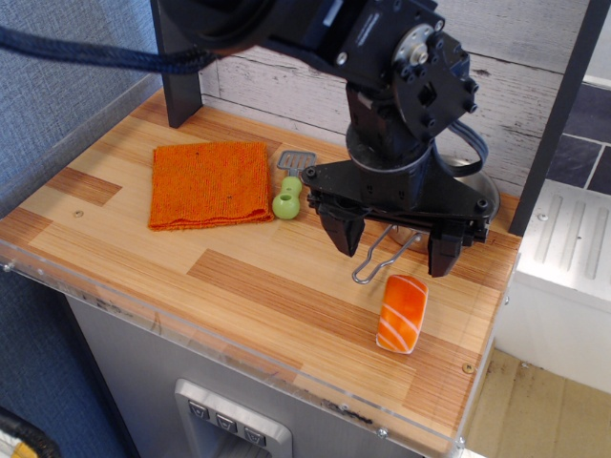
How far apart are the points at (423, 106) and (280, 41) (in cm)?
7.5
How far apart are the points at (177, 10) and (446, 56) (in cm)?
10.4
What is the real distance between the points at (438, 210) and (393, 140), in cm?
6.3
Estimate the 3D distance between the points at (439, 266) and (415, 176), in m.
0.07
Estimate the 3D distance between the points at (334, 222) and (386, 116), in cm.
10.4
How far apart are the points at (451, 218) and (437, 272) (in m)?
0.05
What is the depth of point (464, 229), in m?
0.30
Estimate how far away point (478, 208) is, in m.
0.29
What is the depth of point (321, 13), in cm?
17.5
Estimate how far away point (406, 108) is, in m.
0.22
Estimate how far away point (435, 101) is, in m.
0.23
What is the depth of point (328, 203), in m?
0.32
